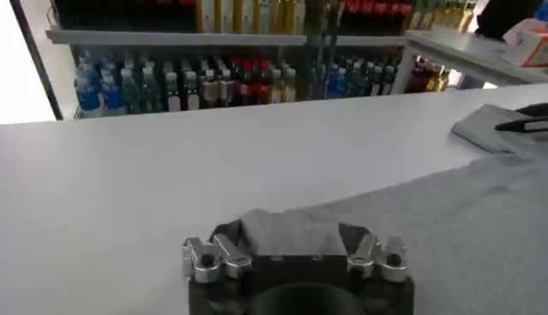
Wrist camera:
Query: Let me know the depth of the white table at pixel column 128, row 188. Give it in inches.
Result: Its depth is about 9.9 in.
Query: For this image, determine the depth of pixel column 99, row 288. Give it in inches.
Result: Depth: 7.0 in.
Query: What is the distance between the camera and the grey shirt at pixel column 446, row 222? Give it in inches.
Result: About 10.1 in.
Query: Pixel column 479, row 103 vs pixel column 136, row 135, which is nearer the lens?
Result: Pixel column 136, row 135 is nearer the lens.
